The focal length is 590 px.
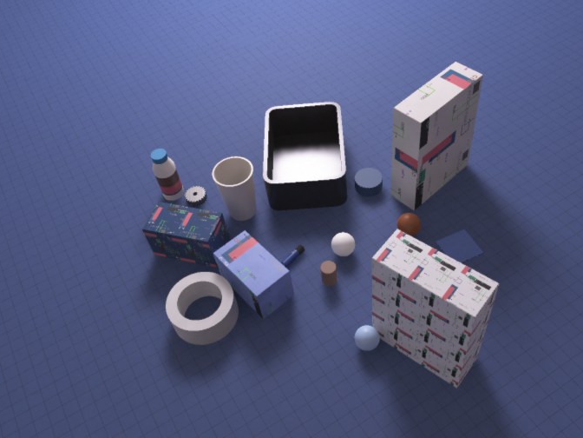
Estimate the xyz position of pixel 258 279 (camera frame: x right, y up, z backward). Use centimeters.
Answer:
(-5.5, -9.9, -96.2)

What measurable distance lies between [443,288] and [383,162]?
0.493 meters

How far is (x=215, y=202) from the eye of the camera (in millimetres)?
1182

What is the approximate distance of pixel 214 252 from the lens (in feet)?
3.305

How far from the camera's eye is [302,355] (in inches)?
37.34

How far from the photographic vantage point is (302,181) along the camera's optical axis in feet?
3.558

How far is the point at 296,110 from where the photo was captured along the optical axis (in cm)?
122.8

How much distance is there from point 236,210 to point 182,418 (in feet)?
1.279

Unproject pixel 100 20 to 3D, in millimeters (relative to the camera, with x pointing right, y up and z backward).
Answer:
(-541, 562, -1673)

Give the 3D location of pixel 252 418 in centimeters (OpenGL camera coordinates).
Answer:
(-5.9, -30.2, -89.2)

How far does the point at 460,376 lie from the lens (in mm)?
854

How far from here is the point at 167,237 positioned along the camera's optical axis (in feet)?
3.435

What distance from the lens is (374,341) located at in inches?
36.02

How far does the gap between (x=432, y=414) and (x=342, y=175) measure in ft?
1.461

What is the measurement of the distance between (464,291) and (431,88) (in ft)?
1.318

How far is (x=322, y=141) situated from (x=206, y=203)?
0.282 meters

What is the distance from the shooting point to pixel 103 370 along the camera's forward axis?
97.2 centimetres

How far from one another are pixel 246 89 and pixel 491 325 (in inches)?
31.26
